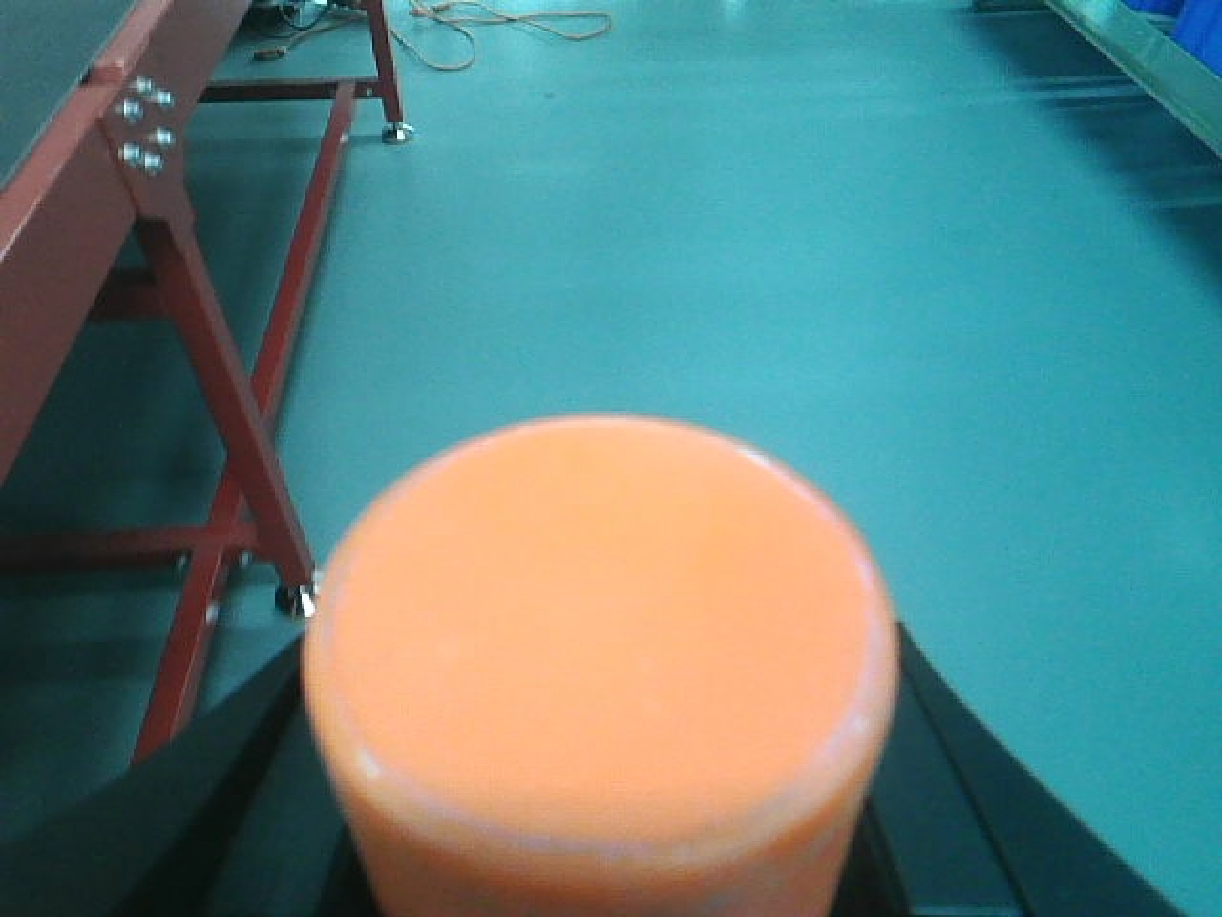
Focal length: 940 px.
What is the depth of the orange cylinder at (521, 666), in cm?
8.1
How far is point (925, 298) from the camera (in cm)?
184.1
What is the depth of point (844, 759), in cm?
7.3
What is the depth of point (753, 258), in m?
1.93
